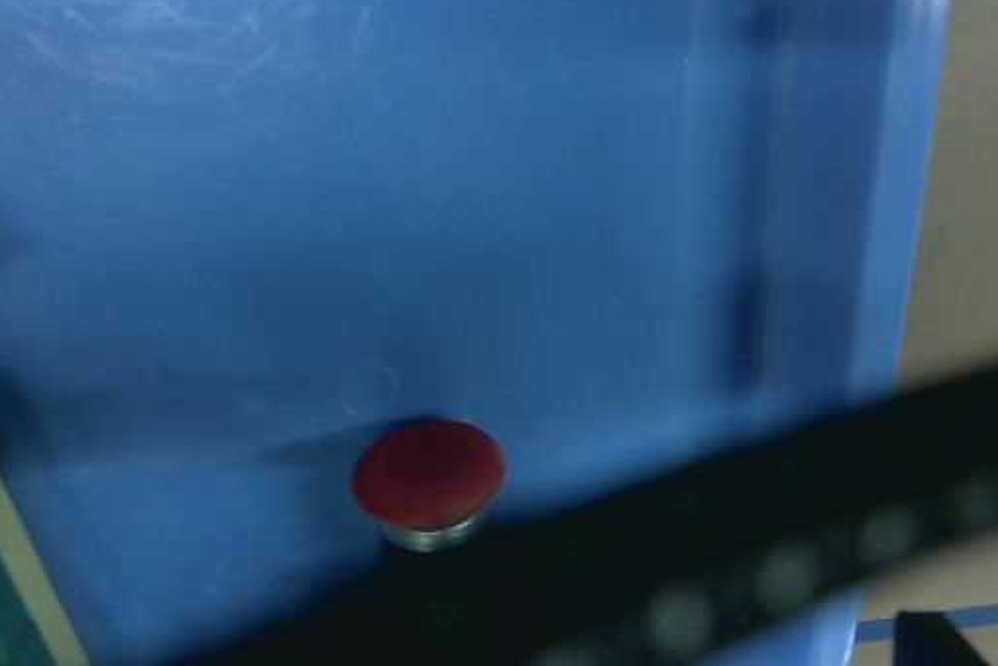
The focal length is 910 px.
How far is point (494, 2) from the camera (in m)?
0.198
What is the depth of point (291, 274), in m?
0.213
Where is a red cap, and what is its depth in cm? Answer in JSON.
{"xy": [427, 476], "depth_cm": 21.7}
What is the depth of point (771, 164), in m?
0.226
